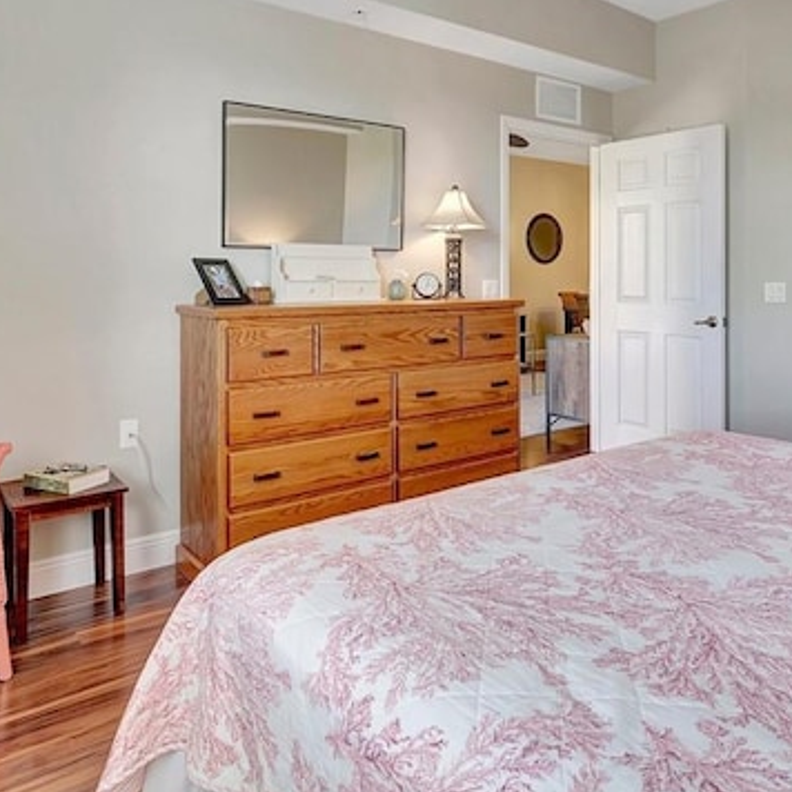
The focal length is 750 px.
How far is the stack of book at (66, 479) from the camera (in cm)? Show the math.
Edge pixels: (22, 479), (110, 479)
Physical span ≈ 30.4 cm
Span in the image = 110 − 22 = 88 px
Distance = focal length × physical span / span in the image = 750 × 30.4 / 88 = 259.1 cm
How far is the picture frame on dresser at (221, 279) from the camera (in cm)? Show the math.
Edge pixels: (192, 258), (250, 303)
Physical span ≈ 29.9 cm
Span in the image = √((250 − 192)² + (303 − 258)²) = 73 px
Distance = focal length × physical span / span in the image = 750 × 29.9 / 73 = 307.2 cm
